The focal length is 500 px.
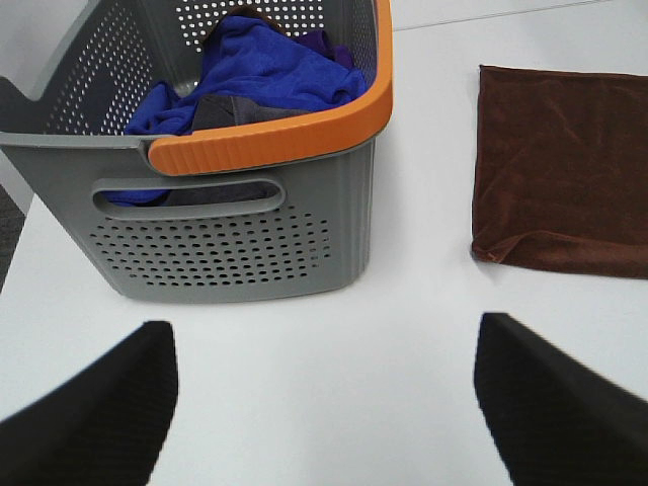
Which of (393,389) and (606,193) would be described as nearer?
(393,389)

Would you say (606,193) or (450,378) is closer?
(450,378)

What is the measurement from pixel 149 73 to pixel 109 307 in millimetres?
284

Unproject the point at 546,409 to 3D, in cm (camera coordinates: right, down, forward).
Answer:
(3.9, 3.3, 8.8)

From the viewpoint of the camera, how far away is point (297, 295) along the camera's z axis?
0.42 meters

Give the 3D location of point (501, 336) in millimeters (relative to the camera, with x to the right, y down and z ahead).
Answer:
(37, 24, 105)

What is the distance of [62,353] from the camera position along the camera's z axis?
1.350ft

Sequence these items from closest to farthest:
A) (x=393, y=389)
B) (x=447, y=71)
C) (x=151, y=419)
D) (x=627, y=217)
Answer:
(x=151, y=419), (x=393, y=389), (x=627, y=217), (x=447, y=71)

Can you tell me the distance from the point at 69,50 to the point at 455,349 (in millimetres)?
402

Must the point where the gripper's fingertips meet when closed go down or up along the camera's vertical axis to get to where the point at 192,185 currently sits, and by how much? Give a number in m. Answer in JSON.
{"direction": "up", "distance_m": 0.053}

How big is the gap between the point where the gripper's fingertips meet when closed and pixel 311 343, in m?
0.29

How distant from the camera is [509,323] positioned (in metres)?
0.11

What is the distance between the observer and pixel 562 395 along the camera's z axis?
0.08 metres

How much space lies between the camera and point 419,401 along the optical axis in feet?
1.19

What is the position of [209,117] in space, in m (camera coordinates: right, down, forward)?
(-0.111, -0.101, 0.492)

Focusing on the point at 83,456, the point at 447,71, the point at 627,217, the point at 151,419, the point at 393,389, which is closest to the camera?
the point at 83,456

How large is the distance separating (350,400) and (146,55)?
443 mm

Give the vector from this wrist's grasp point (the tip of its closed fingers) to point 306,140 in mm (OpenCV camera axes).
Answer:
(-9, -77, 161)

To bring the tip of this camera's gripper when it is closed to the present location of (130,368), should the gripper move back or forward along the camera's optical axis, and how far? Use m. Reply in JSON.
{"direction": "back", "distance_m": 0.027}

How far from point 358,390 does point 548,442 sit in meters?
0.30

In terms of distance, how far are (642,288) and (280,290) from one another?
0.29m

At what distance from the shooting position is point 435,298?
0.42m

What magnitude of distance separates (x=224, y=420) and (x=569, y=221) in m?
0.34

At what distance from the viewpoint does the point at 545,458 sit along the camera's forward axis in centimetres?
8.9

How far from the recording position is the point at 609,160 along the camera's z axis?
0.50m

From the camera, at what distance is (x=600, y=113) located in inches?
21.63
